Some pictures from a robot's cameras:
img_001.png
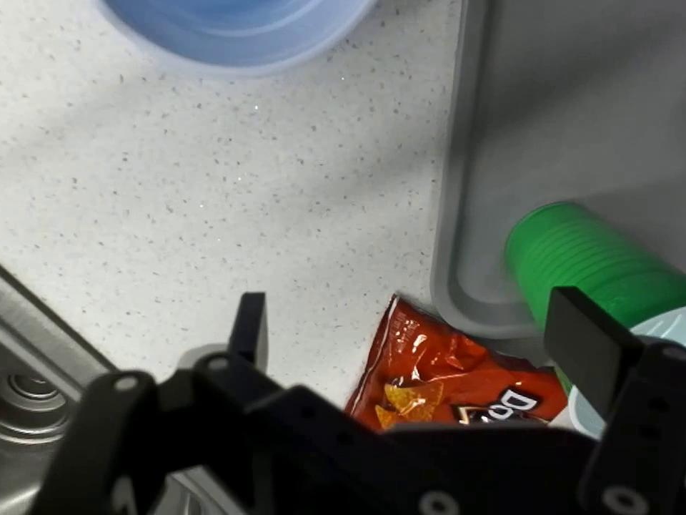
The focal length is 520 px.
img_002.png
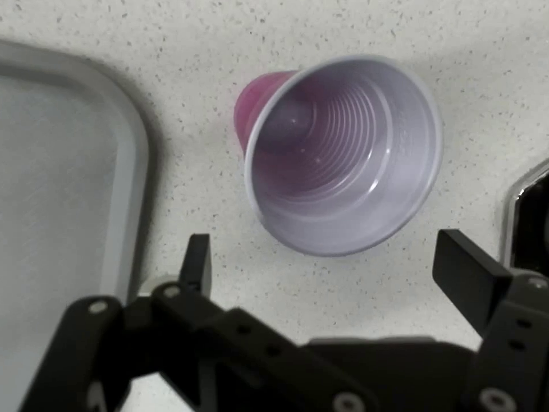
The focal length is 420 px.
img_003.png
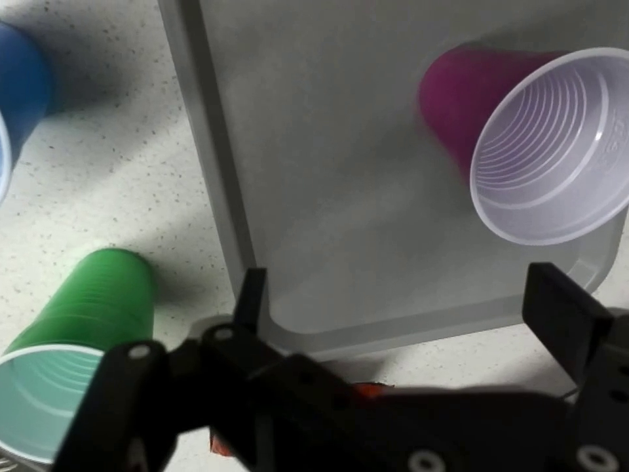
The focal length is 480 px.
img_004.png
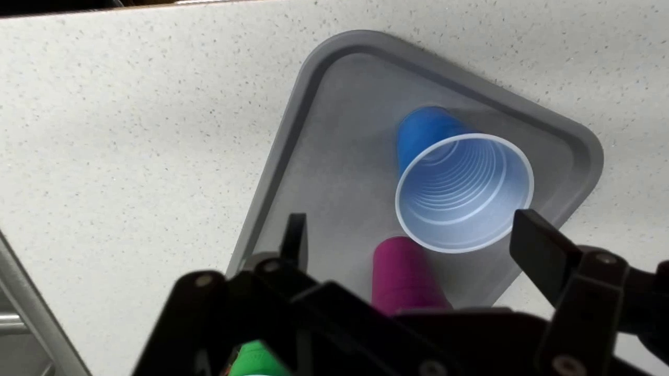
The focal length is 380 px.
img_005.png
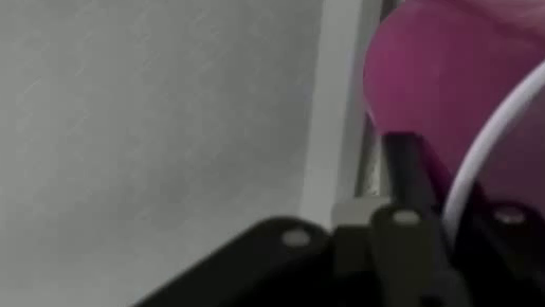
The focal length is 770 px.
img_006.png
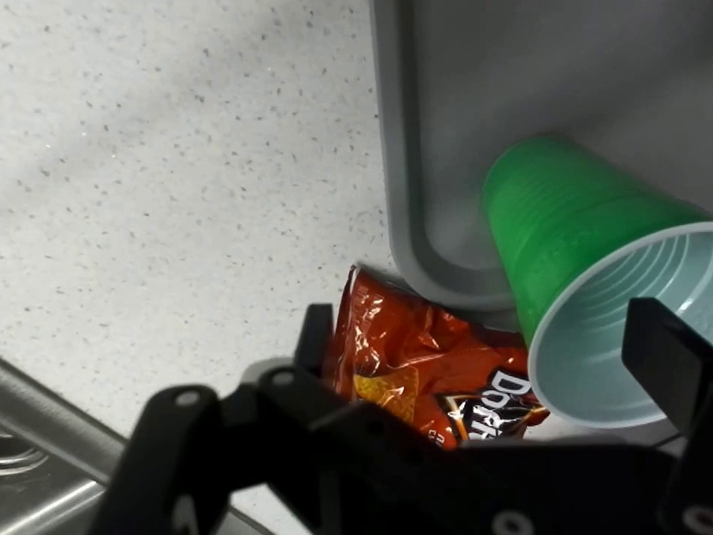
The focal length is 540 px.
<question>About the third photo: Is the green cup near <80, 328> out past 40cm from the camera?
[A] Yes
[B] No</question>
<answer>B</answer>
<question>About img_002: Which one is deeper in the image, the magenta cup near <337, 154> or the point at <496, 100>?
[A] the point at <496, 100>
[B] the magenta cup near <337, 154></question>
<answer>A</answer>
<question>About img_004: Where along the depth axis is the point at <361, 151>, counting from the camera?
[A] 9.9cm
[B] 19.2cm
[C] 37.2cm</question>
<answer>C</answer>
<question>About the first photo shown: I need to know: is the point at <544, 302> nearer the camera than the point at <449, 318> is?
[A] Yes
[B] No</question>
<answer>A</answer>
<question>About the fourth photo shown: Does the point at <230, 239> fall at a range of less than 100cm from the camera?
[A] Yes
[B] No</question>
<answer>A</answer>
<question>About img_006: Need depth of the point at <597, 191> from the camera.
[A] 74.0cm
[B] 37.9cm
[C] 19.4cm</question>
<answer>C</answer>
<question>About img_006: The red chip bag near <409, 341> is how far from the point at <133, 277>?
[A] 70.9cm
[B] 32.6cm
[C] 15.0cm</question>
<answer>C</answer>
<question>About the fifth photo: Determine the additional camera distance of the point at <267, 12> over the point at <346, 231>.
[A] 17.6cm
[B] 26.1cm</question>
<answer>A</answer>
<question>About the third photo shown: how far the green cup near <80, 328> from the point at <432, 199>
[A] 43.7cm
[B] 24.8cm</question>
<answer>B</answer>
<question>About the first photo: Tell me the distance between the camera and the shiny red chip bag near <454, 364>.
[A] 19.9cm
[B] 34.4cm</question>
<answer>B</answer>
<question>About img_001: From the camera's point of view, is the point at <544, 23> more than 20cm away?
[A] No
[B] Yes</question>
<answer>B</answer>
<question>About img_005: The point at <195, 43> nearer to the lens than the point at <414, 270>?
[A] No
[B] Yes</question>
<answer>A</answer>
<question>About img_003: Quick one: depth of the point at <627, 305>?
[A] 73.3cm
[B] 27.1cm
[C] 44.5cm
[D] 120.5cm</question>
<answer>C</answer>
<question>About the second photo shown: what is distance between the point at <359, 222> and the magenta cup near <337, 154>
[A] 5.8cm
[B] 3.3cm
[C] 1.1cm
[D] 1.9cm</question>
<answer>A</answer>
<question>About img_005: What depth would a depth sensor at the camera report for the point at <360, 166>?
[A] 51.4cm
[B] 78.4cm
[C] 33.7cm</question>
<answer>C</answer>
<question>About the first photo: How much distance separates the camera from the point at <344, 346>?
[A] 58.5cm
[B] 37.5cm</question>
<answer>B</answer>
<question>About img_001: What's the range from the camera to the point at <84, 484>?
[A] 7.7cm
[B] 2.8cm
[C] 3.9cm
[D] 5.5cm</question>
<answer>A</answer>
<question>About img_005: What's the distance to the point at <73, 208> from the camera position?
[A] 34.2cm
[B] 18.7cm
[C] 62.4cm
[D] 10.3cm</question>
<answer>A</answer>
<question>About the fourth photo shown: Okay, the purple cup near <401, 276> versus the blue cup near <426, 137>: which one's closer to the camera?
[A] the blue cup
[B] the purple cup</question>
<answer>A</answer>
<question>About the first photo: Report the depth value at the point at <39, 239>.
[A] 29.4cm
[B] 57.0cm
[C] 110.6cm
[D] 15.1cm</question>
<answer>A</answer>
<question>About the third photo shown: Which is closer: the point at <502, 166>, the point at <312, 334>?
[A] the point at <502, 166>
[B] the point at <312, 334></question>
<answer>A</answer>
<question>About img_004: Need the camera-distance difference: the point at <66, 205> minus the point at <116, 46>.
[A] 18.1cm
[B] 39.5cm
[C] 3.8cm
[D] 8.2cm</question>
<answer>D</answer>
